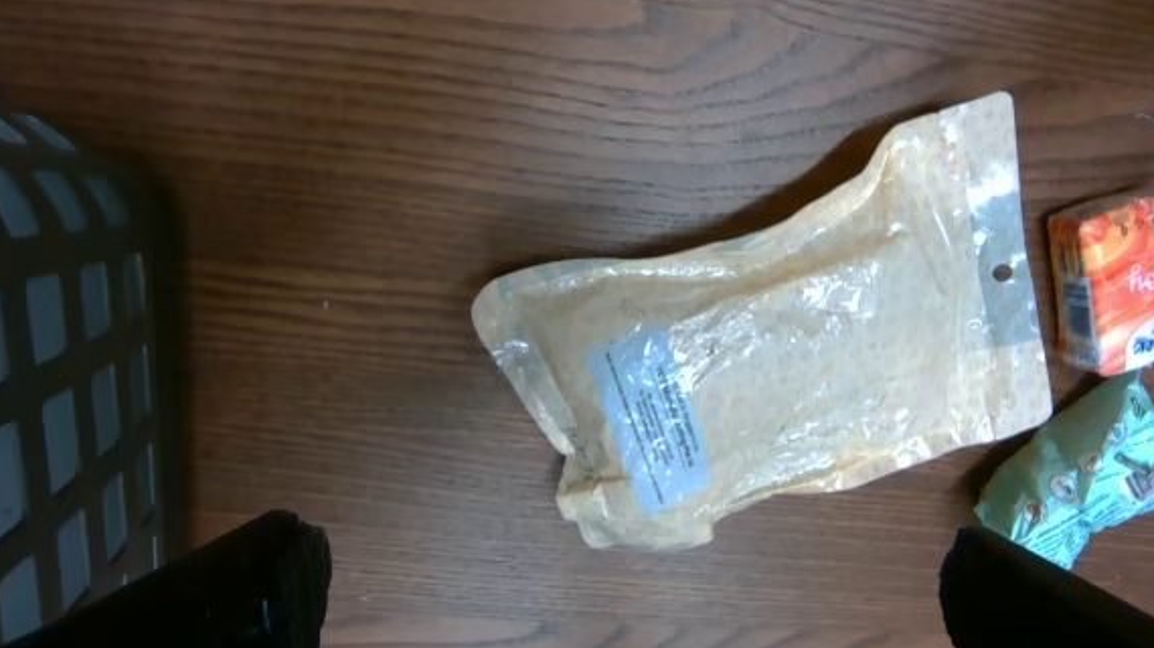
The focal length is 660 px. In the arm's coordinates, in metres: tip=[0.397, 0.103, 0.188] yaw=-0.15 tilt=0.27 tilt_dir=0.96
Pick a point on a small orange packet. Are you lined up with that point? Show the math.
Small orange packet: at (1122, 237)
Where the gripper would land: (572, 318)
Error right in the image ≈ 0.234 m
Error up in the image ≈ 0.030 m
Image right, in the arm's axes = (cos(yaw), sin(yaw)) = (cos(-0.15), sin(-0.15)) = (0.989, -0.149)
Image up, in the arm's axes = (-sin(yaw), cos(yaw)) = (0.149, 0.989)
Move = error right * image right + error up * image up = 0.234 * (0.989, -0.149) + 0.030 * (0.149, 0.989) = (0.236, -0.005) m
New position = tip + move = (0.397, 0.103) + (0.236, -0.005) = (0.633, 0.098) m
Distance to move = sqrt(0.236^2 + (-0.005)^2) = 0.236 m
Lined up (within 0.02 m)? 0.236 >= 0.02, so no
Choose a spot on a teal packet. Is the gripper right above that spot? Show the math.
Teal packet: at (1092, 476)
Where the gripper would land: (572, 318)
Error right in the image ≈ 0.233 m
Error up in the image ≈ -0.077 m
Image right, in the arm's axes = (cos(yaw), sin(yaw)) = (cos(-0.15), sin(-0.15)) = (0.989, -0.149)
Image up, in the arm's axes = (-sin(yaw), cos(yaw)) = (0.149, 0.989)
Move = error right * image right + error up * image up = 0.233 * (0.989, -0.149) + (-0.077) * (0.149, 0.989) = (0.219, -0.111) m
New position = tip + move = (0.397, 0.103) + (0.219, -0.111) = (0.616, -0.008) m
Distance to move = sqrt(0.219^2 + (-0.111)^2) = 0.246 m
Lined up (within 0.02 m)? 0.246 >= 0.02, so no
